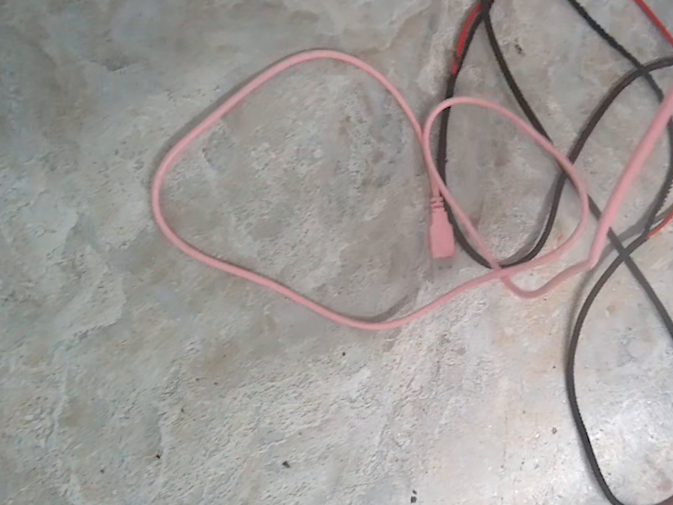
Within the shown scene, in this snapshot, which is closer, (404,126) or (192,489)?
(192,489)

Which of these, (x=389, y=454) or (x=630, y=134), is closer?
(x=389, y=454)

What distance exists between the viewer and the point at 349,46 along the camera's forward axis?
349mm

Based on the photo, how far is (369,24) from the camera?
0.351 metres

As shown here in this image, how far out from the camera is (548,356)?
1.102 feet

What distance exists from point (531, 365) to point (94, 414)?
24.9 cm

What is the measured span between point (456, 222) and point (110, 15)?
213mm

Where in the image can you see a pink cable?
(268, 276)

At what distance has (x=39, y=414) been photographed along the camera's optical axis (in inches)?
12.81

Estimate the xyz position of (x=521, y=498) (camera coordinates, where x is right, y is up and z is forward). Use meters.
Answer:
(0.118, -0.150, 0.326)

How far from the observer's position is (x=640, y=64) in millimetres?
351

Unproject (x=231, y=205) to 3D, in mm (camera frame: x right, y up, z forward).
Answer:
(-55, 23, 338)

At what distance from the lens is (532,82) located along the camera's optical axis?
35.2cm

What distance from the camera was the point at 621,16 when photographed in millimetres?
359

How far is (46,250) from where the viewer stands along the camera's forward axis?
33.3 cm

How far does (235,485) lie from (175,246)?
0.422 feet
